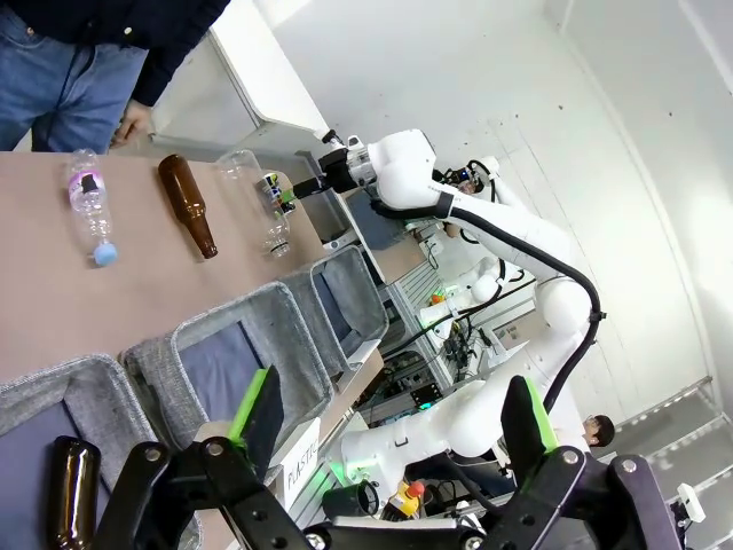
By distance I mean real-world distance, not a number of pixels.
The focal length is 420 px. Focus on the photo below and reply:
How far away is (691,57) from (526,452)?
2.37 metres

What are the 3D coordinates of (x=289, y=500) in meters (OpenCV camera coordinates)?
(-0.113, 0.321, 0.545)

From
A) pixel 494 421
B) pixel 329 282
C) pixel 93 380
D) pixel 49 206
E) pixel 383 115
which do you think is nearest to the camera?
pixel 93 380

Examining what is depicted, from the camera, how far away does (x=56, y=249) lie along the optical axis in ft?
1.41

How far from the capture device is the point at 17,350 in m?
0.33

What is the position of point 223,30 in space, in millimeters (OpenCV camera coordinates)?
(-491, -864, 1194)

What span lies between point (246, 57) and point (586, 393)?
2982mm

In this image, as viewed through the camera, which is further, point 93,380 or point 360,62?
point 360,62

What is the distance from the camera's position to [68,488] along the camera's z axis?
283 millimetres

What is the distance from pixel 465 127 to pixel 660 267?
1687 millimetres

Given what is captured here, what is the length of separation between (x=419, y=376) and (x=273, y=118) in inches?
58.35

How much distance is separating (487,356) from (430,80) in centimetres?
189.8

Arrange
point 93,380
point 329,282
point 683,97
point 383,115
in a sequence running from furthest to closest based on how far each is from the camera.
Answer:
point 383,115 → point 683,97 → point 329,282 → point 93,380

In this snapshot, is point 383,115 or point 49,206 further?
point 383,115

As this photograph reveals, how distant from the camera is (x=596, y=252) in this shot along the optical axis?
2.53m

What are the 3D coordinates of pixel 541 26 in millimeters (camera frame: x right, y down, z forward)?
(1227, -1784, 2355)

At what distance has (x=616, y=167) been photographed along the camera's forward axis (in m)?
2.38

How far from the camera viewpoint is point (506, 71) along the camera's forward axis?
8.223 ft

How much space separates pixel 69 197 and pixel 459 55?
9.110 ft

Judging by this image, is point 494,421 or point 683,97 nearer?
point 494,421

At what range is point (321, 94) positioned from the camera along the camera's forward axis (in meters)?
2.65

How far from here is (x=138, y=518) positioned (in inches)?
2.81

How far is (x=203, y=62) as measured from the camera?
1370 millimetres
